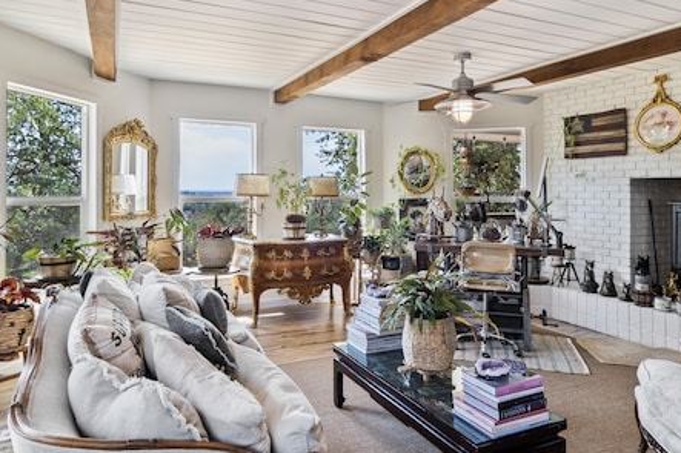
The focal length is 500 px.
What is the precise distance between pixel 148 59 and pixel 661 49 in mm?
4043

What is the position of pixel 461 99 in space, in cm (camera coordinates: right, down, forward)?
(96, -101, 395)

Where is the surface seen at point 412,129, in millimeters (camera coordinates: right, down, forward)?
(886, -1196, 6150)

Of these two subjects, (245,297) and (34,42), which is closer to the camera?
(34,42)

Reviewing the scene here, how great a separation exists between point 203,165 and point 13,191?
2.03 metres

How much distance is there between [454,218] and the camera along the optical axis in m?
5.98

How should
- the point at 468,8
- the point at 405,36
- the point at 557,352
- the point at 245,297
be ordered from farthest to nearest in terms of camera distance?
the point at 245,297, the point at 557,352, the point at 405,36, the point at 468,8

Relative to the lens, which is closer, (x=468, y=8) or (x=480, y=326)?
(x=468, y=8)

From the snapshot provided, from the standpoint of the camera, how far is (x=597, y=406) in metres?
2.95

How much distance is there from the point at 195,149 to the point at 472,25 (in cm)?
318

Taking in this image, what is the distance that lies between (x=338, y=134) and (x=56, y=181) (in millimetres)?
3254

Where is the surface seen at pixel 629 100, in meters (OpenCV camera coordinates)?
(2.77, -1.21, 4.82)

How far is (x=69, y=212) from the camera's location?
13.8ft

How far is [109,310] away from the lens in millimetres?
1772

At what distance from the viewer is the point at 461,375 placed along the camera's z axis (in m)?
1.94

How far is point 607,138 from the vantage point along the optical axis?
4.97 meters

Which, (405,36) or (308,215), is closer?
(405,36)

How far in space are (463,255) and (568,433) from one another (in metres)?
1.61

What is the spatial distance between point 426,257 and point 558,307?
1451mm

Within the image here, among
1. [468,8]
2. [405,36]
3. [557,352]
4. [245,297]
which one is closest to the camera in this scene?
[468,8]

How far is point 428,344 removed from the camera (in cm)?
229

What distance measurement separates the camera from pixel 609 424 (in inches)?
107

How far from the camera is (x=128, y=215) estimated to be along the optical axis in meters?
4.63
